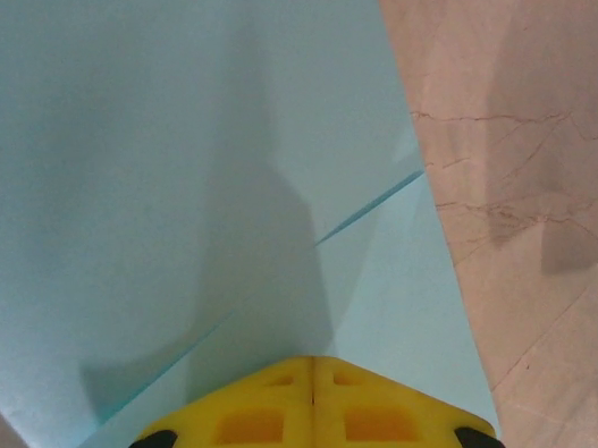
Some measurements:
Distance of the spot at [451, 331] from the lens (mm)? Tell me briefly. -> Close to 126 mm.
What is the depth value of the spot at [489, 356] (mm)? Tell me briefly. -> Around 139 mm.
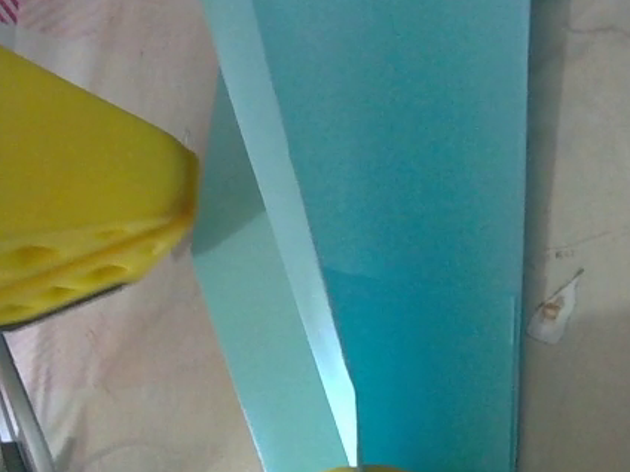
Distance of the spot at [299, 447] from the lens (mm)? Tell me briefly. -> Close to 119 mm.
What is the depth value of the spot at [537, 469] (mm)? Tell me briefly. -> Around 76 mm.
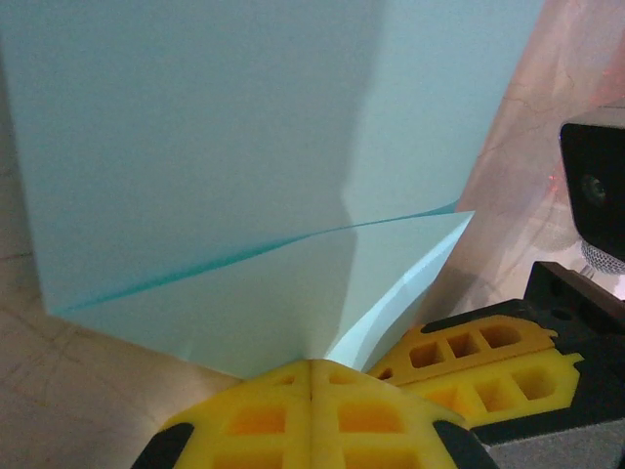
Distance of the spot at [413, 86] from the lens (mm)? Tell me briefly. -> Close to 83 mm.
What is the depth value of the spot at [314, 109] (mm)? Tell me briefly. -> Around 65 mm.
